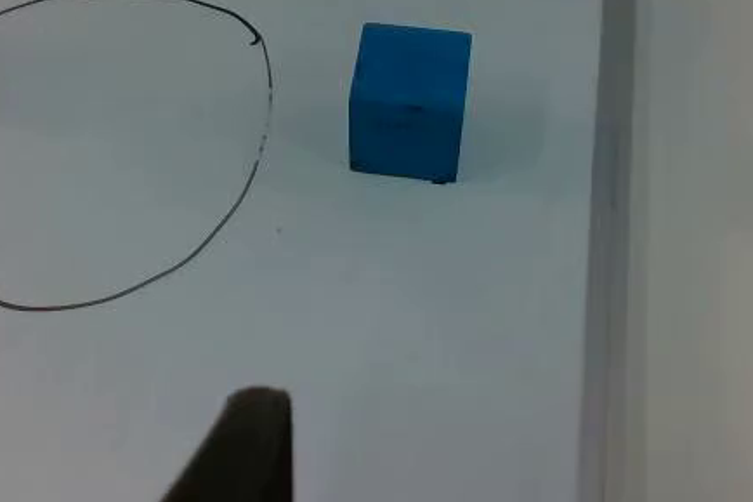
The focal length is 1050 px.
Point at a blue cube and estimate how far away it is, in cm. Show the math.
Position in the image: (408, 101)
Edge pixels: (398, 175), (416, 27)
Apparent size = √((416 − 398)² + (175 − 27)²) = 149 px
Real size ≈ 6.6 cm
Distance = focal length × real size ÷ apparent size = 1050 × 6.6 ÷ 149 = 46.5 cm
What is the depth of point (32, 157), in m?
0.497
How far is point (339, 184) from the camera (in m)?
0.477
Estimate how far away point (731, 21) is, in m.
0.541
